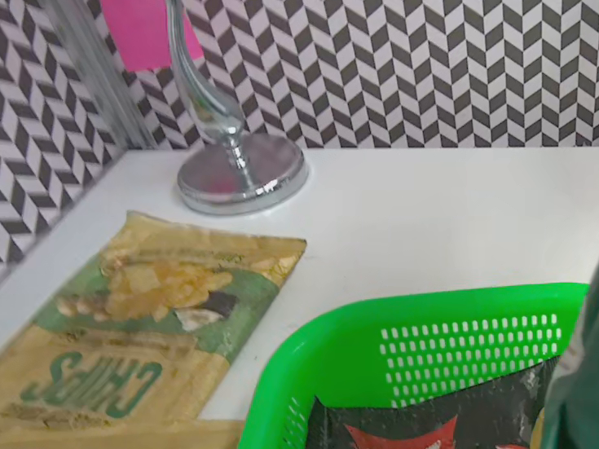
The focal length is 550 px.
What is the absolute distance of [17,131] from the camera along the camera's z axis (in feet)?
2.54

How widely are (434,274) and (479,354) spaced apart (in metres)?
0.16

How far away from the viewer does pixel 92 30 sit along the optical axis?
850mm

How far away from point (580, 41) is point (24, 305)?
2.154 feet

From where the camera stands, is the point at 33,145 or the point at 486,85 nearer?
the point at 486,85

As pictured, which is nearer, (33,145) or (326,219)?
(326,219)

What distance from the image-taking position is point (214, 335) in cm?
52.3

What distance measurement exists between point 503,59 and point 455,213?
218mm

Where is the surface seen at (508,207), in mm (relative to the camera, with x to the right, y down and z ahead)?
(225, -21, 578)

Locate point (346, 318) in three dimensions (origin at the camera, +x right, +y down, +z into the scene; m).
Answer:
(0.033, 0.061, 0.386)

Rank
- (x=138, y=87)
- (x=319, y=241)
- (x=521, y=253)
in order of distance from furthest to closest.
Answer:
(x=138, y=87) > (x=319, y=241) > (x=521, y=253)

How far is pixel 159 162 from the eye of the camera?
2.734 ft

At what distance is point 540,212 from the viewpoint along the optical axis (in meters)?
0.56

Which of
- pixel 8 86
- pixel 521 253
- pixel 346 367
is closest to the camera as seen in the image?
pixel 346 367

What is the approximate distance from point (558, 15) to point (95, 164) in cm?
61.5

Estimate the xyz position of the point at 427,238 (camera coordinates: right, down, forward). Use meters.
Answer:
(0.132, 0.013, 0.574)

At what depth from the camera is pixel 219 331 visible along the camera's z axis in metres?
0.53

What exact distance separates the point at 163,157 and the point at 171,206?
0.374 ft

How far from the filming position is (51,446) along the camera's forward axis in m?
0.45

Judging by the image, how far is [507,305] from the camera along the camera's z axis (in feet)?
1.16

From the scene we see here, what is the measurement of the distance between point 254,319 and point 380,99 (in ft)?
1.16

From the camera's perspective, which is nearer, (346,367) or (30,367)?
(346,367)

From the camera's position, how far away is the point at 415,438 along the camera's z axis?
0.35m
